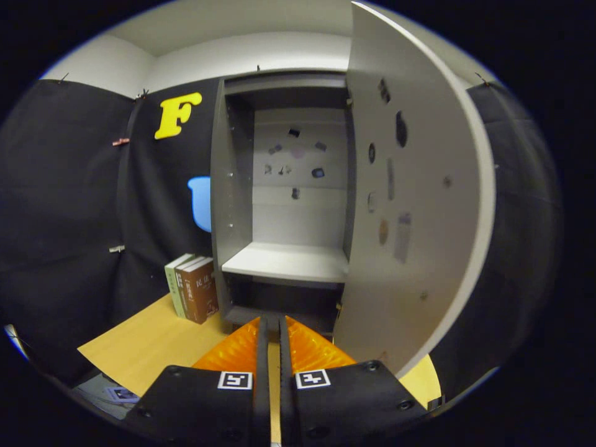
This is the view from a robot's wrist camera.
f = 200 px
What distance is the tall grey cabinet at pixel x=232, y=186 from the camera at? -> 21.9 inches
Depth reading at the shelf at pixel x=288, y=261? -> 22.9 inches
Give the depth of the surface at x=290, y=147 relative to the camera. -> 28.3 inches
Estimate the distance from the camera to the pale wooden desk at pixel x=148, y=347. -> 15.3 inches
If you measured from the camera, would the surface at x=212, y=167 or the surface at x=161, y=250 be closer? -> the surface at x=212, y=167
